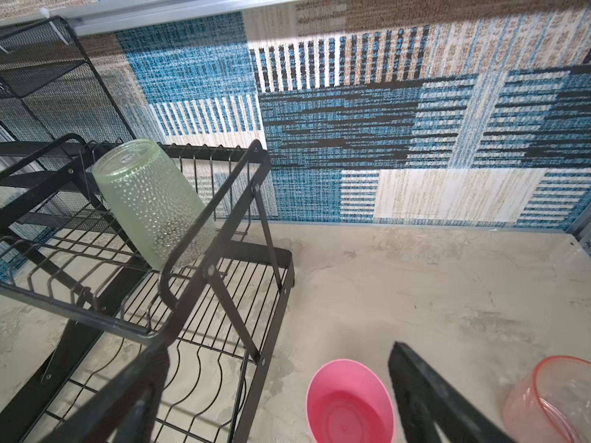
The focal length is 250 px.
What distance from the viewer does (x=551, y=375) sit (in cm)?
25.9

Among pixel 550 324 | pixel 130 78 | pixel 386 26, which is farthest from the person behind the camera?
pixel 130 78

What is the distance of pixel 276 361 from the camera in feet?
1.18

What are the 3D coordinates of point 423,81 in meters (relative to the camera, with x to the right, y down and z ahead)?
(0.183, -0.190, 0.373)

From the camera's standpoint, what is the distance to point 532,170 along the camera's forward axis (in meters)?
0.44

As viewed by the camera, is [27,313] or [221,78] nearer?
[221,78]

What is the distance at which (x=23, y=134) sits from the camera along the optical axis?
1.698ft

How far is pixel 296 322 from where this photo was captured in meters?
0.40

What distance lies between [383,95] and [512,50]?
0.15 metres

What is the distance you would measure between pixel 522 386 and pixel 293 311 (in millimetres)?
273

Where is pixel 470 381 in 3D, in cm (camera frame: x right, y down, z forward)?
(21.6, 18.8, 33.0)

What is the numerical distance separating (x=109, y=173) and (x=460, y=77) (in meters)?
0.44

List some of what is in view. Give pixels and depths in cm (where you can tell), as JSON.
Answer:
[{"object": "dimpled pale green cup", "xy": [154, 203], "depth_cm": 19.6}, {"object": "opaque pink cup", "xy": [349, 402], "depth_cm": 31.9}, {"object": "clear pink cup", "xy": [560, 402]}]

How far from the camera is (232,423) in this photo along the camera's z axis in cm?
25.6

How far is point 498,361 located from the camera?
1.128 feet

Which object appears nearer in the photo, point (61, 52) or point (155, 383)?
point (155, 383)

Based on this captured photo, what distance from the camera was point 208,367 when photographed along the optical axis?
0.35 m

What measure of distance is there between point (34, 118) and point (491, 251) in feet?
3.04
